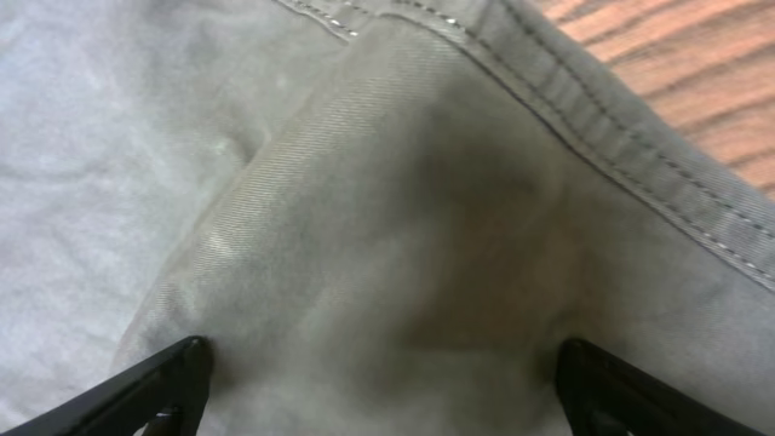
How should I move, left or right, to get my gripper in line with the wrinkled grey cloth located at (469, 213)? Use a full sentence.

The lateral correction needed for the wrinkled grey cloth located at (469, 213) is to the right.

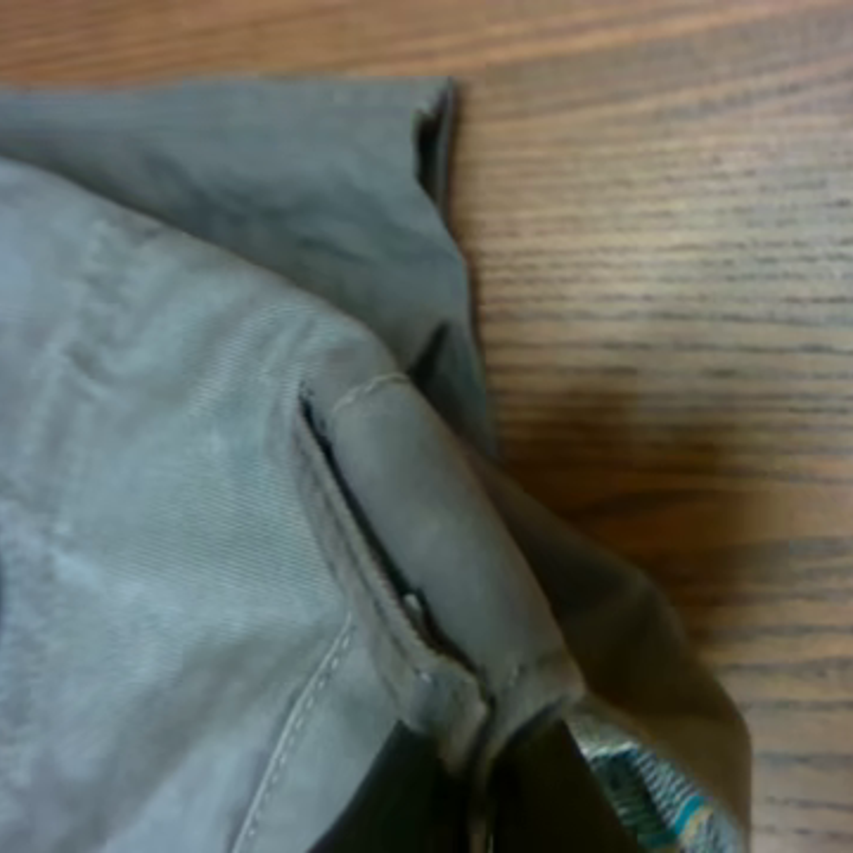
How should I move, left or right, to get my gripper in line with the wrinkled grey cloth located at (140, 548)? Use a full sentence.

The lateral correction needed for the wrinkled grey cloth located at (140, 548) is to the left.

